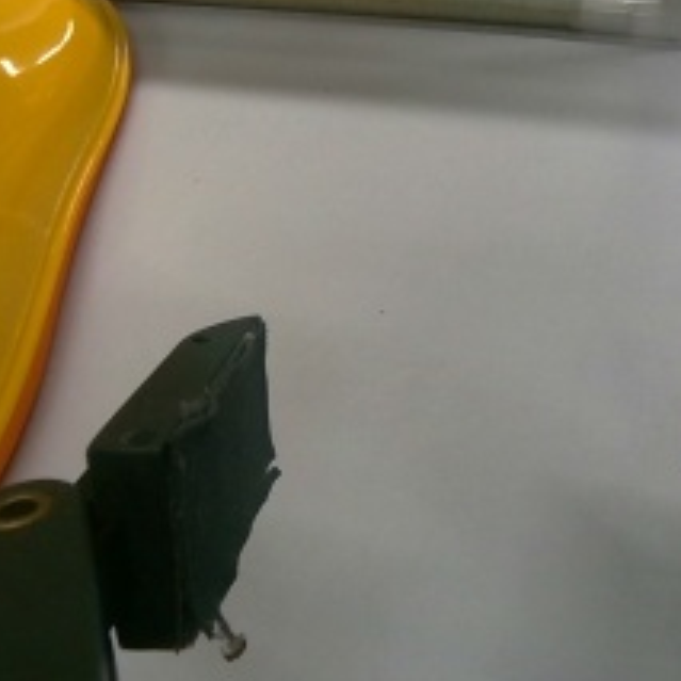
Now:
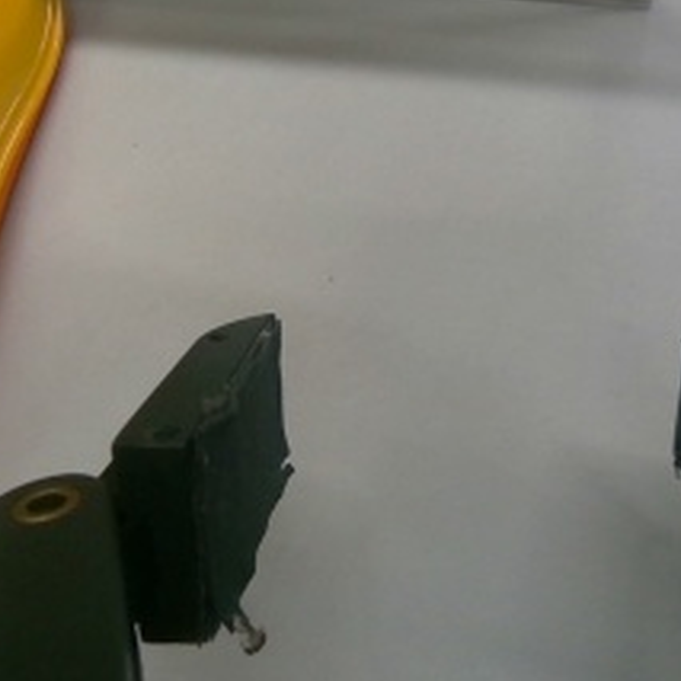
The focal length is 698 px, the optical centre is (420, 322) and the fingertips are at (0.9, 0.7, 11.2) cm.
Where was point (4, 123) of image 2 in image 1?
[77, 160]
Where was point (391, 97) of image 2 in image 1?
[437, 134]
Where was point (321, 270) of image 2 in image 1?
[366, 298]
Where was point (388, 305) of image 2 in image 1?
[423, 330]
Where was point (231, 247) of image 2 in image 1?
[282, 277]
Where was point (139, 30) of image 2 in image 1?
[199, 71]
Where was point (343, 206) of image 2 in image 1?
[387, 237]
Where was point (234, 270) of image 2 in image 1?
[284, 298]
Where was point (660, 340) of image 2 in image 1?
out of view
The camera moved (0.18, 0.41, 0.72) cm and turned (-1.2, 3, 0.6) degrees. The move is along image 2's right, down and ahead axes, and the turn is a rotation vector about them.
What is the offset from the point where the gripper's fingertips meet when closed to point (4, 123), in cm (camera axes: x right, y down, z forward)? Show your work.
Match in image 1: (77, 160)
Lens distortion: small
Corrected for the turn = (77, 160) rotated by (1.2, -3, -0.6) degrees = (27, 144)
Shift in x = 27 − 4 = 23 px
Pixels from centre = 27 − 420 = -393 px
Depth = (focal length × move right − pixels from centre × move ahead) / shift = (698 × 0.18 − (-393) × 0.72) / 23 = (125.64 − (-282.96)) / 23 = 408.6 / 23 = 17.8 cm
Right of the camera = (x − centre x) × depth / focal length = (4 − 420) × 17.8 / 698 = -10.6 cm
Down from the camera = (y − centre y) × depth / focal length = (123 − 322) × 17.8 / 698 = -5.1 cm
Offset = (right, down, depth) − fingertips = (-10.6, -5.1, 17.8) − (0.9, 0.7, 11.2) = (-11.5, -5.8, 6.6) cm
Is that point where the fingertips would close? no
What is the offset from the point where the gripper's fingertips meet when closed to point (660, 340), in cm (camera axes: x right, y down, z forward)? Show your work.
Match in image 1: out of view, so can't triangulate
Estimated depth ≈ 13.7 cm
Right of the camera = (x − centre x) × depth / focal length = (660 − 420) × 13.7 / 698 = 4.7 cm
Down from the camera = (y − centre y) × depth / focal length = (340 − 322) × 13.7 / 698 = 0.4 cm
Offset = (right, down, depth) − fingertips = (4.7, 0.4, 13.7) − (0.9, 0.7, 11.2) = (3.8, -0.3, 2.5) cm
Is that point where the fingertips would close? no
